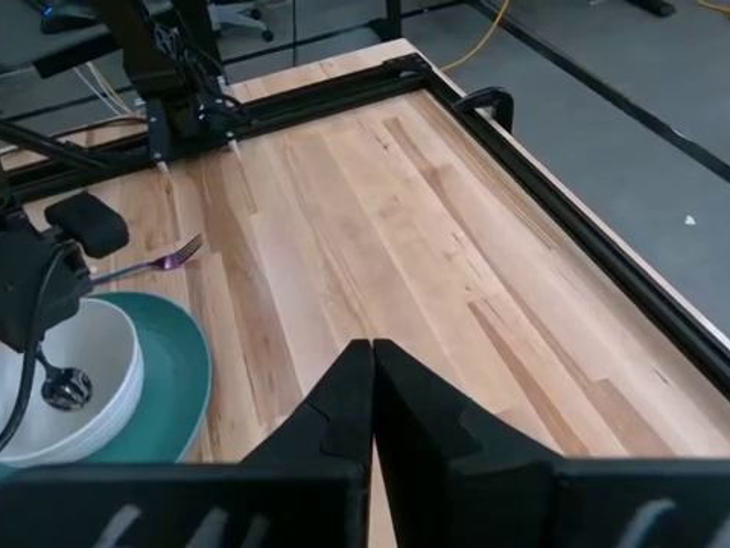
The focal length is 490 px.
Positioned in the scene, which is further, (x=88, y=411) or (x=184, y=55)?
(x=184, y=55)

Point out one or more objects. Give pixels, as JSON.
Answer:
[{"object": "bowl", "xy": [113, 395]}]

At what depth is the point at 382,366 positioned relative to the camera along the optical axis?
9.1cm

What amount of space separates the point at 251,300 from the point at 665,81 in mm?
2680

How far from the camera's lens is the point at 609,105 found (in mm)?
2372

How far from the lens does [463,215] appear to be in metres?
0.583

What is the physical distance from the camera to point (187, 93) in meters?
0.677

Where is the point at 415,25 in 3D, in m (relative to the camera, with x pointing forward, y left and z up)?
(3.155, -0.316, 1.573)

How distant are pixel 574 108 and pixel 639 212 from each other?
74.0 centimetres

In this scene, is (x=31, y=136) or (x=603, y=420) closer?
(x=603, y=420)

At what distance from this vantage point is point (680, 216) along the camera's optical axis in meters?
1.846

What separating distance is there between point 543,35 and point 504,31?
0.227 metres

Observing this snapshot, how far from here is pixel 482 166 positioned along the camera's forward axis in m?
0.639

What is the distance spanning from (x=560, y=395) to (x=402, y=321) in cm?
15.1

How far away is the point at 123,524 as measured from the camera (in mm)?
35

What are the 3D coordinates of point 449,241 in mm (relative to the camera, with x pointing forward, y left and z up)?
(555, -92, 36)

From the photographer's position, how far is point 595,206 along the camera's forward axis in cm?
191.7

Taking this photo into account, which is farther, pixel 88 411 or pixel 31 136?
pixel 31 136
